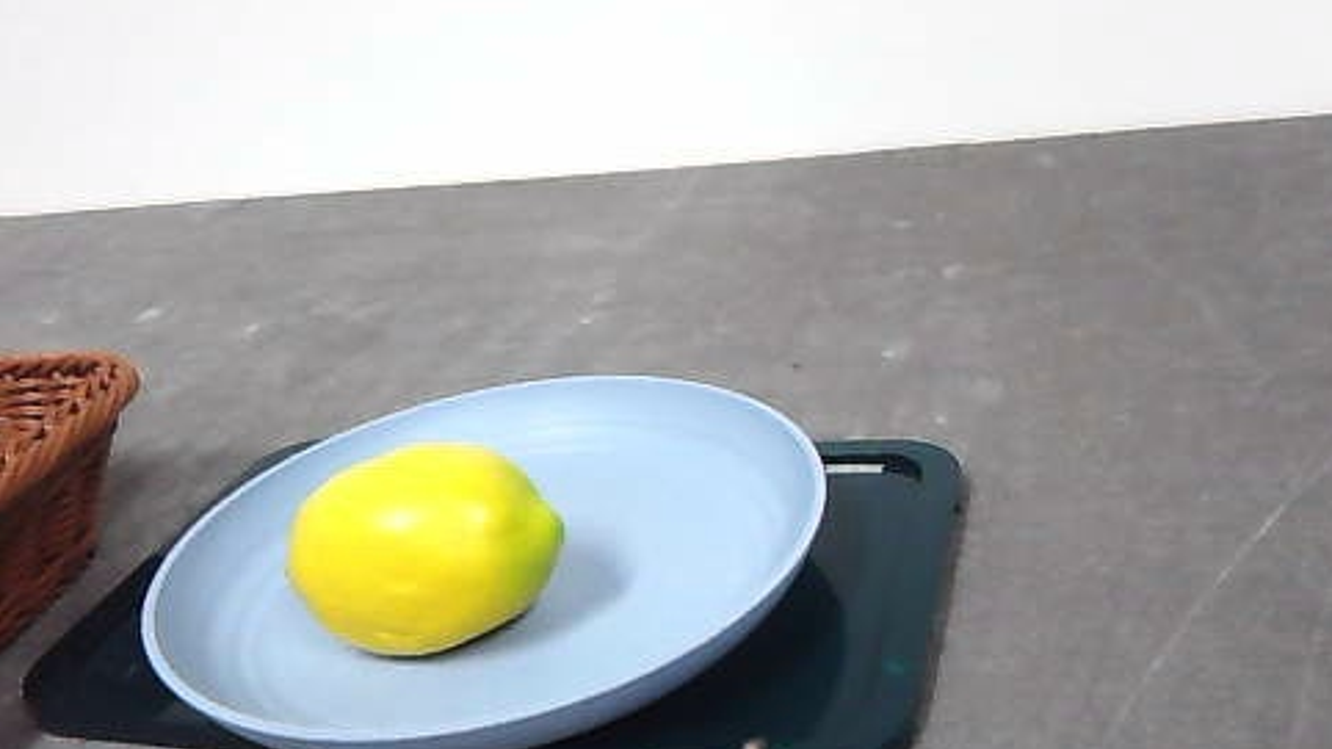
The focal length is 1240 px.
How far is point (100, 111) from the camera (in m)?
0.83
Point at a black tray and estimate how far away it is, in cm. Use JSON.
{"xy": [830, 678], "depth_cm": 33.1}
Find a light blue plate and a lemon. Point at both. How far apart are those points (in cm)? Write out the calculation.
Light blue plate: at (689, 496), depth ≈ 40.6 cm
Lemon: at (424, 545), depth ≈ 33.1 cm
Gap in the image plane ≈ 7.0 cm
Depth gap = 40.6 − 33.1 = 7.5 cm
Distance = √(gap in the image plane² + depth gap²) = √(7.0² + 7.5²) = 10.3 cm
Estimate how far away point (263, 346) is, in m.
0.61
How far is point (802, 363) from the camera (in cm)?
51.1
